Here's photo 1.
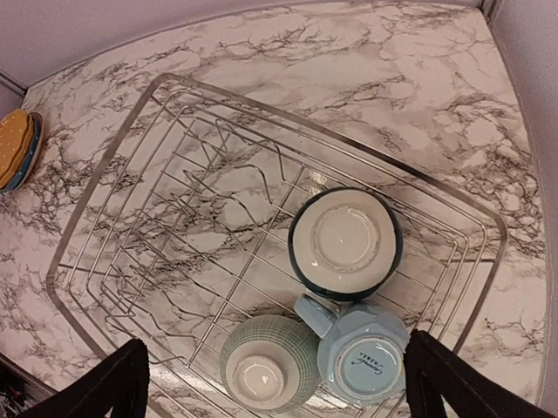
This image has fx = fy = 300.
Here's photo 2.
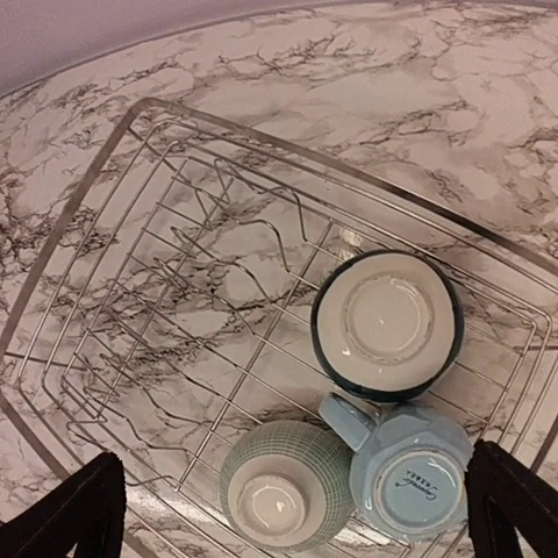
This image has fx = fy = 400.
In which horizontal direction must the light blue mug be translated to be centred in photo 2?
left
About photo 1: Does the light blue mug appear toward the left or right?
right
